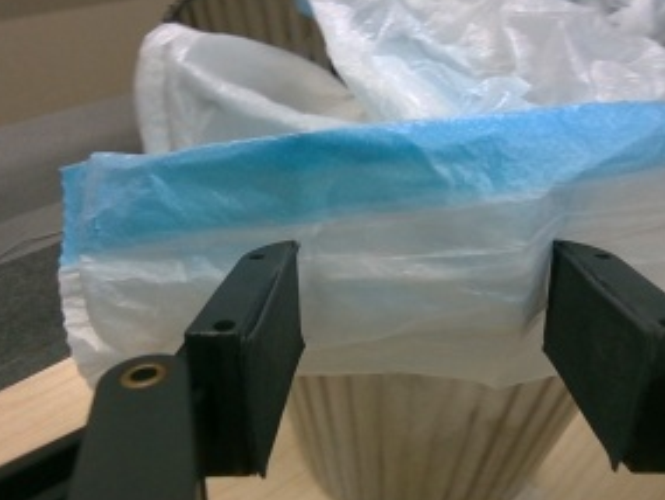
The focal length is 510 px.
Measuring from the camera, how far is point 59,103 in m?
1.358

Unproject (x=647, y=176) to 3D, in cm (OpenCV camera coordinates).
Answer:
(6.9, -1.6, 10.4)

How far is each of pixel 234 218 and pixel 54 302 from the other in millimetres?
1355

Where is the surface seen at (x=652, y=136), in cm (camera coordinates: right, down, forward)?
(6.7, -2.4, 9.9)

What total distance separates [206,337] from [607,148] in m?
0.085

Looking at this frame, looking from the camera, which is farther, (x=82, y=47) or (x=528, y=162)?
(x=82, y=47)

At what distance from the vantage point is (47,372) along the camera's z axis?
37.7cm

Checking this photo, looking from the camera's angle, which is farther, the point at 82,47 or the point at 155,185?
the point at 82,47

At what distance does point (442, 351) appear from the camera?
0.404 feet

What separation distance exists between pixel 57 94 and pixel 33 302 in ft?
1.712

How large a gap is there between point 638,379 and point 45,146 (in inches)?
83.38

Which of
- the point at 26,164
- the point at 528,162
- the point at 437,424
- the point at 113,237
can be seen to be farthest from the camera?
the point at 26,164

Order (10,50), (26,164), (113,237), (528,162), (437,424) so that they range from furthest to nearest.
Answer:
(26,164)
(10,50)
(437,424)
(113,237)
(528,162)

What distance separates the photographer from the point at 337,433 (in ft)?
0.739

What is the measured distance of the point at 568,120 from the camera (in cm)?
9.9

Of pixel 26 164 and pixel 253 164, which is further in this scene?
pixel 26 164

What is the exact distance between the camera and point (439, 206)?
3.95 inches

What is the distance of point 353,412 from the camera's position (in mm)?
205

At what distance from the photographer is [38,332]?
4.030ft

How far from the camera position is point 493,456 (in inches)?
8.54

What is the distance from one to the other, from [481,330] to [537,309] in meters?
0.014

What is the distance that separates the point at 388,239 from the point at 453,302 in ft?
0.066

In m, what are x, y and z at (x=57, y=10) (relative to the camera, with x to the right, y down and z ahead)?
(-0.639, -0.561, 1.241)
